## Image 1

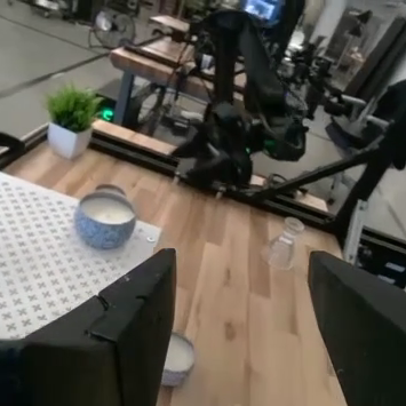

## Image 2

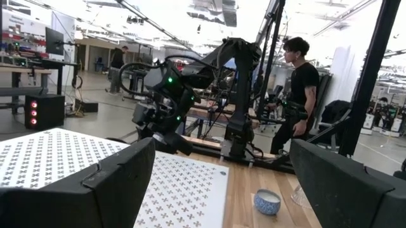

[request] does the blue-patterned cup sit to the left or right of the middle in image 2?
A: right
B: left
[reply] A
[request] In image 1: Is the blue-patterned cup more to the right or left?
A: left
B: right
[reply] A
